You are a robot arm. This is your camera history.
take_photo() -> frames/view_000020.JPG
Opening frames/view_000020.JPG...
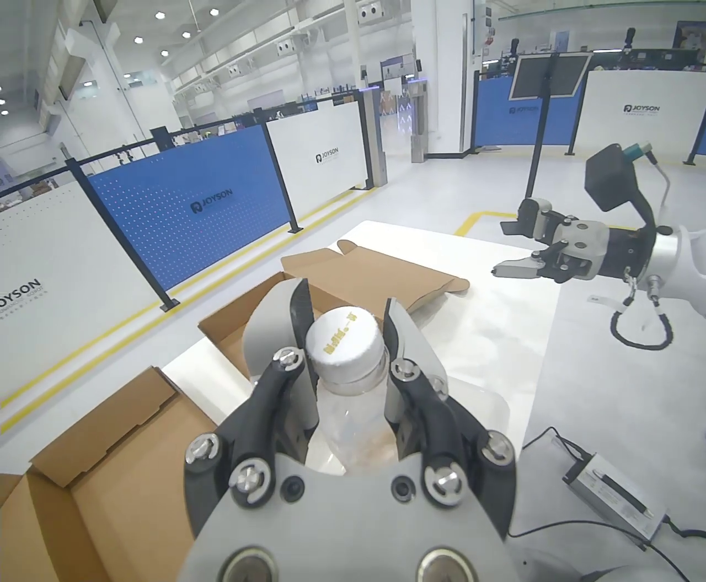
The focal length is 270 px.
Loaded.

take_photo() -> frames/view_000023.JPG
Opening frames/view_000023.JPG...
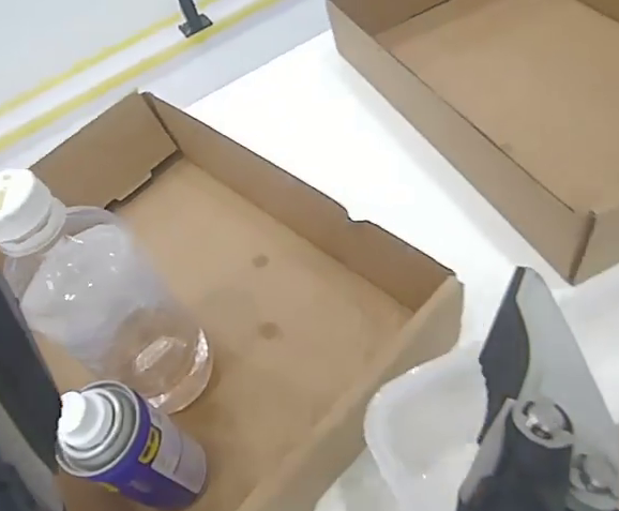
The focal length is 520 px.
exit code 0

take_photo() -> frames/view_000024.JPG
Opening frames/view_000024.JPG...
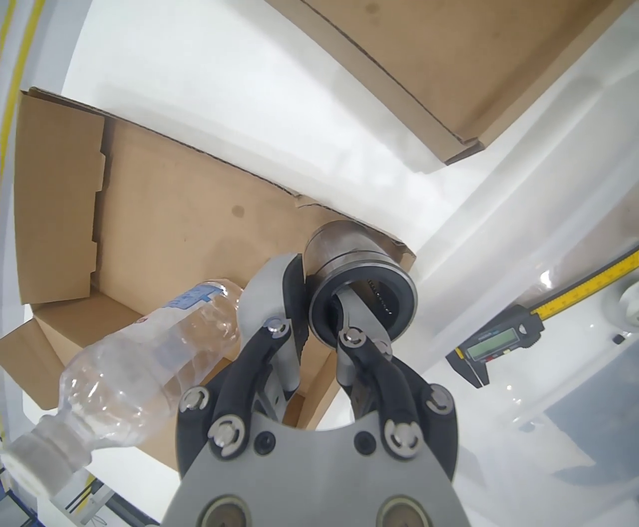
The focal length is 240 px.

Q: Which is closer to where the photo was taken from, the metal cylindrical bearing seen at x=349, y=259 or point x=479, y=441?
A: The metal cylindrical bearing seen at x=349, y=259
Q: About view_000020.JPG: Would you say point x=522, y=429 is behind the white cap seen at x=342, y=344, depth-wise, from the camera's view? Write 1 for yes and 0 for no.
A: 1
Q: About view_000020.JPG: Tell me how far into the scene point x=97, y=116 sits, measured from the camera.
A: About 2.83 m
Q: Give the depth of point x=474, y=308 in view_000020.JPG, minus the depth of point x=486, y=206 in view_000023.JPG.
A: 0.16 m
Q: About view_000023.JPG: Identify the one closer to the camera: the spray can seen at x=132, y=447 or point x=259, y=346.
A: The spray can seen at x=132, y=447
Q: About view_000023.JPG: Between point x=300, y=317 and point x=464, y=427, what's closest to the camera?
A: Point x=464, y=427
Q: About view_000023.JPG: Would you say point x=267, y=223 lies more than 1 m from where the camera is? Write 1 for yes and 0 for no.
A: 0
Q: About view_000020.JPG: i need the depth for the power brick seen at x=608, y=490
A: About 0.73 m
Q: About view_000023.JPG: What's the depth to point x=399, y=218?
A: About 0.38 m
